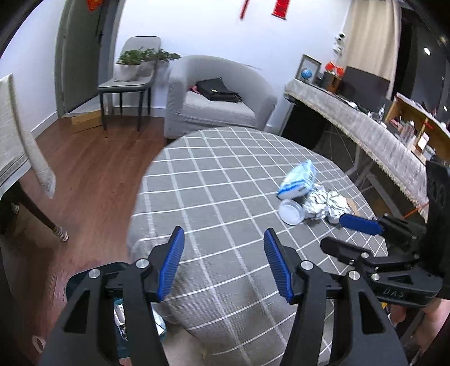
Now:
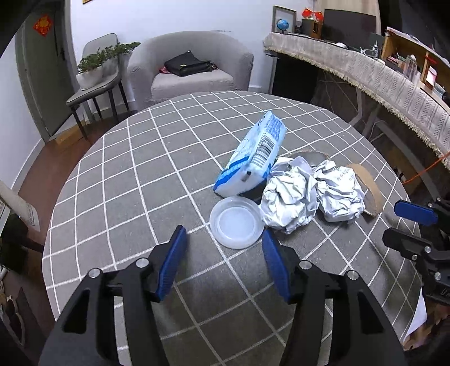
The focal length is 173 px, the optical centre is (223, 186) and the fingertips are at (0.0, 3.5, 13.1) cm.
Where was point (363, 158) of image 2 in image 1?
[352, 198]
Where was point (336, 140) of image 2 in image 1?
[336, 184]
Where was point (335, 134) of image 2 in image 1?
[335, 180]
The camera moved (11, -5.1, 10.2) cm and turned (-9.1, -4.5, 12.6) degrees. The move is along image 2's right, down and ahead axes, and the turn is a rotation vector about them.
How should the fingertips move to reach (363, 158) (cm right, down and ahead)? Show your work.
In image 1: (352, 198)
Lens distortion: large, but it mostly cancels out here
Without the rotation = (352, 198) rotated by (9.1, 4.5, -12.6) degrees = (373, 138)
Disparity in y = 138 - 158 = -20 px
Pixels from centre = 138 - 186 = -48 px
Depth = (focal length × move down - pixels from centre × move ahead) / disparity = (173 × (-5.1) - (-48) × 10.2) / (-20) = (-882.3 - (-489.6)) / (-20) = -392.7 / (-20) = 19.6 cm
Right of the camera ≈ 21.2 cm
Down from the camera ≈ -4.2 cm
From the fingertips = (right, down, depth) - fingertips = (21.2, -4.2, 19.6) - (0.0, 3.5, 13.1) = (21.2, -7.7, 6.5) cm
Between the fingers? no
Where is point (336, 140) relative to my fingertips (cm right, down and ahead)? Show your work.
In image 1: (336, 184)
Lens distortion: too large to triangulate
Depth by eye ≈ 21.7 cm
Right of the camera ≈ 17.2 cm
Down from the camera ≈ -7.0 cm
From the fingertips = (right, down, depth) - fingertips = (17.2, -7.0, 21.7) - (0.0, 3.5, 13.1) = (17.2, -10.5, 8.6) cm
Between the fingers? no
